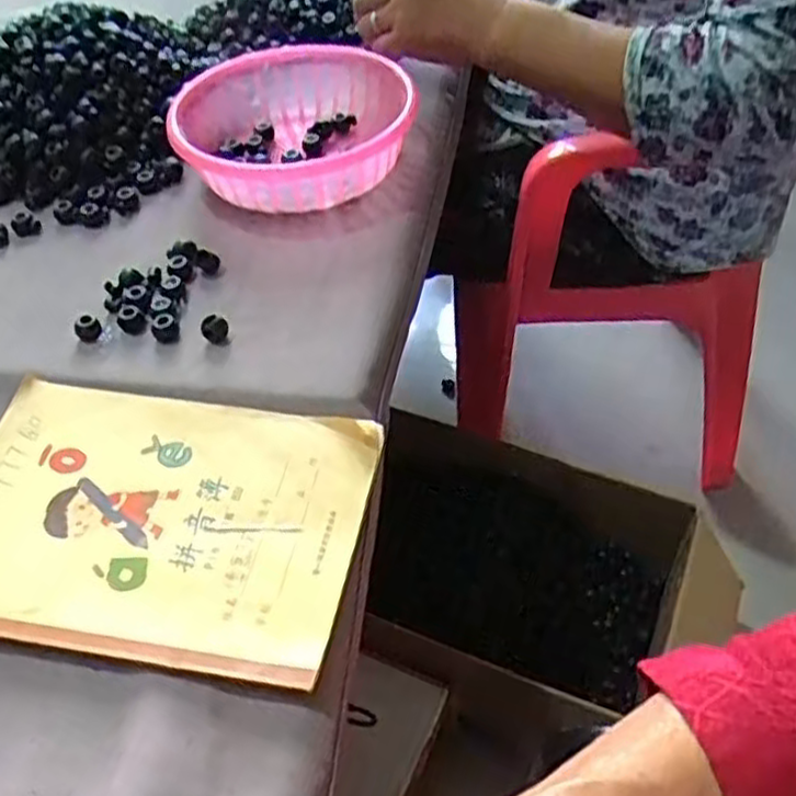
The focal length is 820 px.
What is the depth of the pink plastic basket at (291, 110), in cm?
57.6
